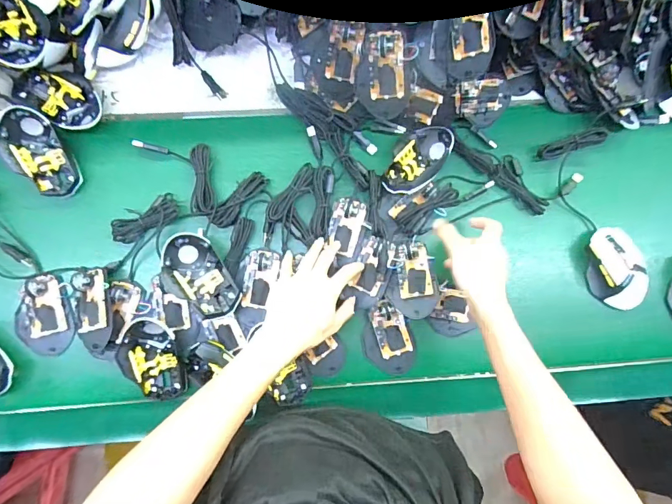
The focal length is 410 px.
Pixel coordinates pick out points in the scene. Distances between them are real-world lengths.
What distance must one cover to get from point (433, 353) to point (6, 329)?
1.942ft

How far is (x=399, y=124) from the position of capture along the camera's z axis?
0.595m

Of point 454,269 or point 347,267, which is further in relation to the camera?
point 347,267

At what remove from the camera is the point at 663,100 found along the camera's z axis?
2.034 feet

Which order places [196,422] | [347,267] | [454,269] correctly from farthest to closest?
[347,267], [454,269], [196,422]

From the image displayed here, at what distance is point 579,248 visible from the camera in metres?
0.618

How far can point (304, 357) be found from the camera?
569 mm

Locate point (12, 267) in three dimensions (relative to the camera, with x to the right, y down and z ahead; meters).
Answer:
(-0.436, 0.021, 0.552)

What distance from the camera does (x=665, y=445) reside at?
74.2 cm

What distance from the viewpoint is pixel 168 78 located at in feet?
1.940

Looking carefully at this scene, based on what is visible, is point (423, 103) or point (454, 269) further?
point (423, 103)

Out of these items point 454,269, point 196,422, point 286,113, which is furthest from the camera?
point 286,113

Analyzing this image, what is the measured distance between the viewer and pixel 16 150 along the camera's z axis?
1.773ft

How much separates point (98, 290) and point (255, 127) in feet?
1.023

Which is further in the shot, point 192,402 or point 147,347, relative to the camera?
point 147,347

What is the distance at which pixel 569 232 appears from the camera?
2.044 feet

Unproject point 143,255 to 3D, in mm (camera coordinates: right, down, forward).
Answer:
(-270, 5, 574)

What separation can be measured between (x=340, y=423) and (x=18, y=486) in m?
0.980

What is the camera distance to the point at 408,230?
1.915 feet

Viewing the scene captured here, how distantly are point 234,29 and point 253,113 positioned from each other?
0.362ft

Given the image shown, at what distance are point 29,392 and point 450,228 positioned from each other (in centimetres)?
60.3

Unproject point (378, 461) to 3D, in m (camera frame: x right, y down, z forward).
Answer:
(0.039, 0.192, 0.376)

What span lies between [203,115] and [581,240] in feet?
1.956
